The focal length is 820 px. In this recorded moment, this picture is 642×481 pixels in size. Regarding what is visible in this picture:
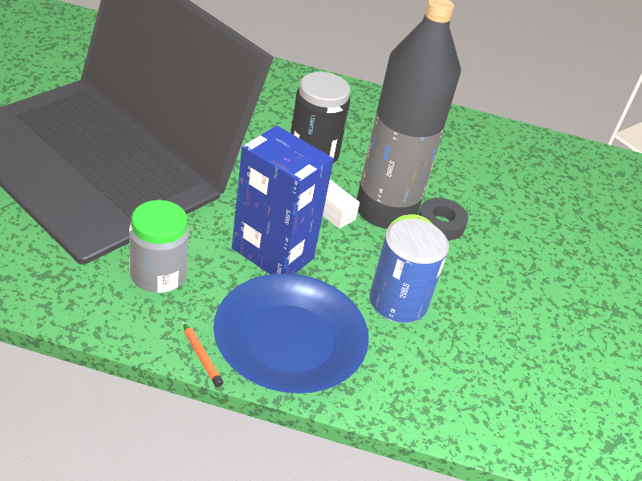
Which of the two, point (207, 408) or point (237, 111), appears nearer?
point (237, 111)

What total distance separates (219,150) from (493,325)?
0.420 metres

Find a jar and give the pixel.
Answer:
(322, 111)

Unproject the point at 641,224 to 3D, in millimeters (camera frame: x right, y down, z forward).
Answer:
(470, -24, 1208)

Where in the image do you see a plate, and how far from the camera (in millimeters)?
(290, 333), 952 millimeters

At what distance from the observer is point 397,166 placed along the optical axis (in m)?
1.045

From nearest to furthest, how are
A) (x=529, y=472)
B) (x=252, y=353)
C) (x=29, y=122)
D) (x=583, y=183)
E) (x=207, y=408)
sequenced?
(x=529, y=472) → (x=252, y=353) → (x=29, y=122) → (x=583, y=183) → (x=207, y=408)

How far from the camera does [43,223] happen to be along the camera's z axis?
101.3 centimetres

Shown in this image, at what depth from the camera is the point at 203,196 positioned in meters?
1.092

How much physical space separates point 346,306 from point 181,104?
1.218 ft

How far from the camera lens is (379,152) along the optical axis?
1.048 m

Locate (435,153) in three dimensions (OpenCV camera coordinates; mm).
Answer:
(147, -112, 1057)

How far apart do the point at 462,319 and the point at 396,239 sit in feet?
0.503

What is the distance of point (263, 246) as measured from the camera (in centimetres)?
100.1

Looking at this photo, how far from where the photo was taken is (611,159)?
132.0 cm

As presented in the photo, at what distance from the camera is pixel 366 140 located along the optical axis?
1.259 m

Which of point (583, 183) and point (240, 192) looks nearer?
point (240, 192)

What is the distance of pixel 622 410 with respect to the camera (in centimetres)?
94.6

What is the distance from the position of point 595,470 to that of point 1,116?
2.929ft
